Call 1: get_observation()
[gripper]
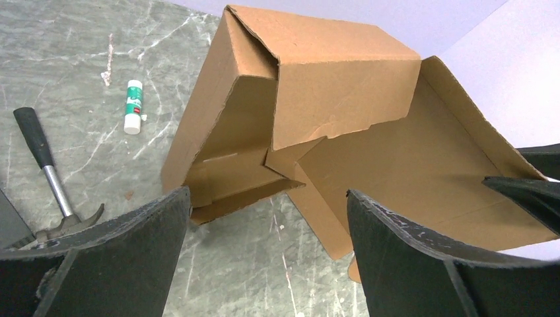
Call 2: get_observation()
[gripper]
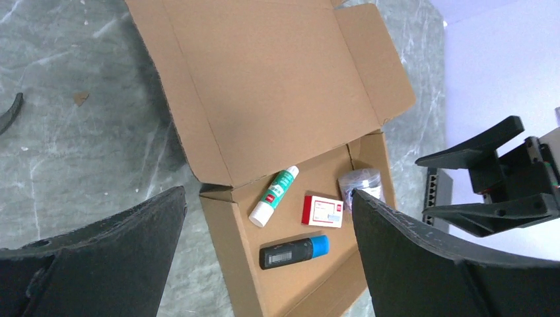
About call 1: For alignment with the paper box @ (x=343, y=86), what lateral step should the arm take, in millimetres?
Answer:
right by 51 mm
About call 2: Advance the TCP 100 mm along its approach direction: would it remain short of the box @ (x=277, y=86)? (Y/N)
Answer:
Y
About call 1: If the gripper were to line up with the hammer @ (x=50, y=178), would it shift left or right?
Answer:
left
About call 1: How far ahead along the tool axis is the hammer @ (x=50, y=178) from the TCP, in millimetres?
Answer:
roughly 97 mm
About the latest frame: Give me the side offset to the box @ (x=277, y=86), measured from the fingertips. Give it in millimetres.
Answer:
right by 3 mm
